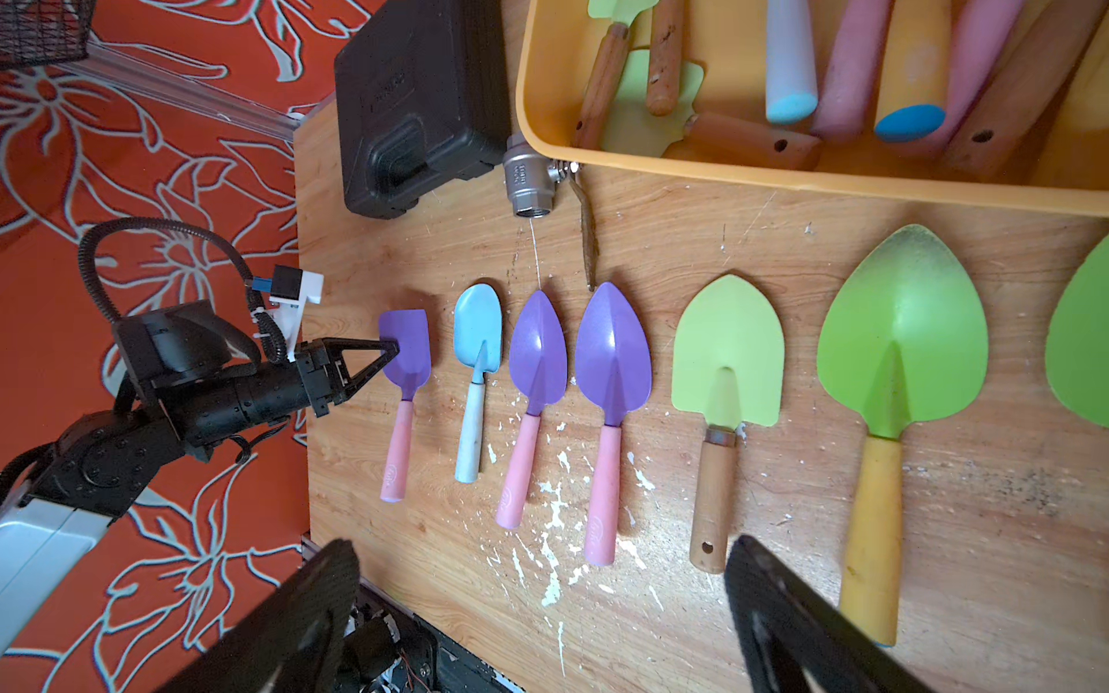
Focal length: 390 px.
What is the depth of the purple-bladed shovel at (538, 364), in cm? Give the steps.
True span ≈ 17.5 cm
Opposite edges: (528, 487), (544, 293)
Span in the image = √((544 - 528)² + (487 - 293)²) = 195 px
Distance = focal length · true span / span in the image = 390 · 17.5 / 195 = 35.0 cm
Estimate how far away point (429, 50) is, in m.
0.374
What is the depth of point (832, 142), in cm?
22.6
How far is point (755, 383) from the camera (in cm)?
26.7
